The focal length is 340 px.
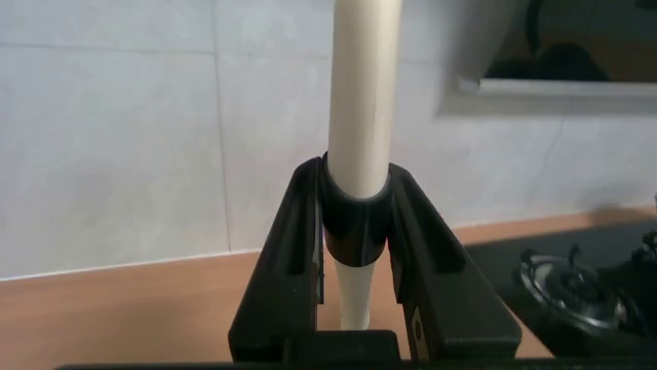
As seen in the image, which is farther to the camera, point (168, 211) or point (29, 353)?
point (168, 211)

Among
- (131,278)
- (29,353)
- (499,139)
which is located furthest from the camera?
(499,139)

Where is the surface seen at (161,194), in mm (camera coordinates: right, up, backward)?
(-318, -17, -634)

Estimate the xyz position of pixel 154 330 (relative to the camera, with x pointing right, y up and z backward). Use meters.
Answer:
(-0.276, -0.230, -0.523)

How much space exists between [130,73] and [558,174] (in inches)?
39.48

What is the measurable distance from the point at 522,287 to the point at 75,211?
0.886 meters

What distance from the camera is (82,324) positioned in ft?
1.696

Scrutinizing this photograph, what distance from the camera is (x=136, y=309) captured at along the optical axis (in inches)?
21.77

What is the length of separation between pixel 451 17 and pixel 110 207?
0.737 m

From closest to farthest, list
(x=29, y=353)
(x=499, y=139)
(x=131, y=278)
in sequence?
(x=29, y=353), (x=131, y=278), (x=499, y=139)

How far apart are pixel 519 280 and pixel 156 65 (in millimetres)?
813

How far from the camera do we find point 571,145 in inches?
32.80

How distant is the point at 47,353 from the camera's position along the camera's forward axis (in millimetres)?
471

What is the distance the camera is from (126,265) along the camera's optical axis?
26.80 inches

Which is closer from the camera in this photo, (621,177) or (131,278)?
(131,278)

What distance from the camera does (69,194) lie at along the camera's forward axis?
0.582 m

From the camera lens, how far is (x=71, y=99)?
514 millimetres

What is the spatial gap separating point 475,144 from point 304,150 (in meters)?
0.428

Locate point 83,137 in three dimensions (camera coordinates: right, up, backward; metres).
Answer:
(-0.404, 0.080, -0.545)

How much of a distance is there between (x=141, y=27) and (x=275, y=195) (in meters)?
0.377

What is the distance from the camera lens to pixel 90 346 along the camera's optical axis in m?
0.486

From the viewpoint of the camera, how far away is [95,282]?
0.591 meters

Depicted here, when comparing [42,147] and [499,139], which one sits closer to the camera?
[42,147]
